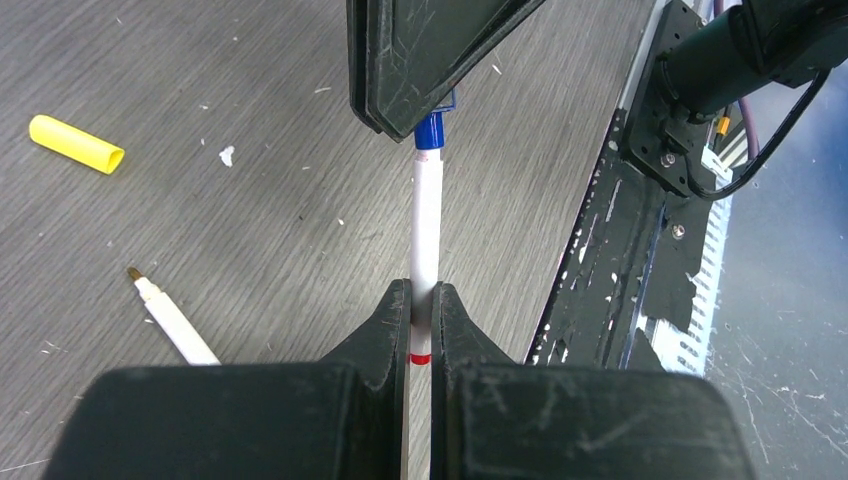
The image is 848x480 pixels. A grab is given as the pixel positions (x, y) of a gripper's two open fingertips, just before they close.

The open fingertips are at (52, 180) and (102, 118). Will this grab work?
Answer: Yes

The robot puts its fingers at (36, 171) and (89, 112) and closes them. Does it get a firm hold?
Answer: Yes

